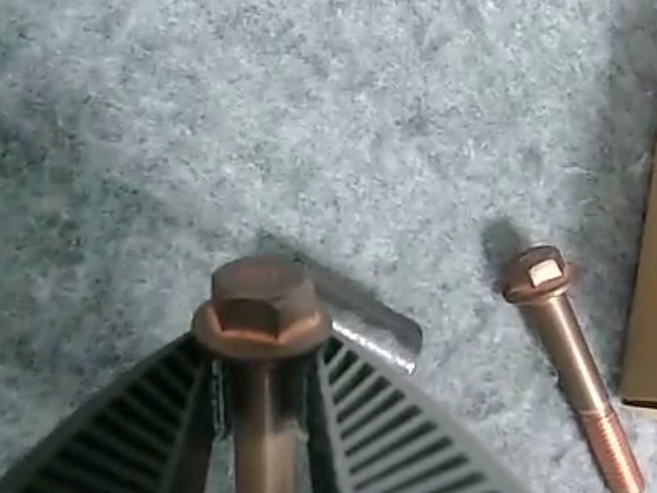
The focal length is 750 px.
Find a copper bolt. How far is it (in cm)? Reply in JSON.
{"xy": [254, 325], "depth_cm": 10.7}
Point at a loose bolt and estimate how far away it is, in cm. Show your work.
Position in the image: (574, 370)
Edges: (522, 252), (645, 480)
Size in the image = sqrt((645 - 522)**2 + (480 - 252)**2) = 259 px
Physical size ~ 7.5 cm
Depth = focal length * physical size / size in the image = 750 * 7.5 / 259 = 21.7 cm
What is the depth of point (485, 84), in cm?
22.2
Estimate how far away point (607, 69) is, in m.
0.248
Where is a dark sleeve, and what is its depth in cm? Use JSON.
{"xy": [373, 328], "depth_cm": 17.5}
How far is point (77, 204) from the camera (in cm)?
16.0
